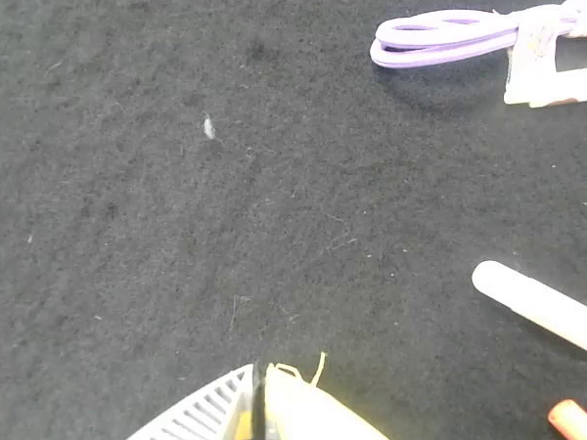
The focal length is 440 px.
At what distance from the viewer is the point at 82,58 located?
0.707 ft

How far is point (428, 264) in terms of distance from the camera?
17.1 cm

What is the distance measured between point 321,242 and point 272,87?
0.078 m

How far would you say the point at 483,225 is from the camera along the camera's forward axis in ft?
0.577

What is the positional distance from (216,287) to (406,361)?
7.5 centimetres

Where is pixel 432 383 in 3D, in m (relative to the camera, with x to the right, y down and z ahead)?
(0.049, 0.057, 0.155)

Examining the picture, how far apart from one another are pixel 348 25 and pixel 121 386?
0.608ft

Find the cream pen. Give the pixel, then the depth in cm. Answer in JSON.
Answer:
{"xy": [542, 304], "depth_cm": 15.4}

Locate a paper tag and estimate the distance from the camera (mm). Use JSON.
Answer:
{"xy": [557, 80], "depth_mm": 193}

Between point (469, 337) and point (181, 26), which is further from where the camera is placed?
point (181, 26)

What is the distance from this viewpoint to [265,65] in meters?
0.208

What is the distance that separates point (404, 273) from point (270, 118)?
8.9 cm

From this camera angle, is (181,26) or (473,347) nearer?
(473,347)

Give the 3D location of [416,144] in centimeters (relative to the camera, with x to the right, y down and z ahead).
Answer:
(5.3, -3.2, 19.0)

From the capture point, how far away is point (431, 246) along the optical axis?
0.173m

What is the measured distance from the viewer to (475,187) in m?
0.182

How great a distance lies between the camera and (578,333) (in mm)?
150

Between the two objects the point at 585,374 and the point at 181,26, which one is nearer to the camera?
the point at 585,374

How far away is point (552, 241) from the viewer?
0.173 metres
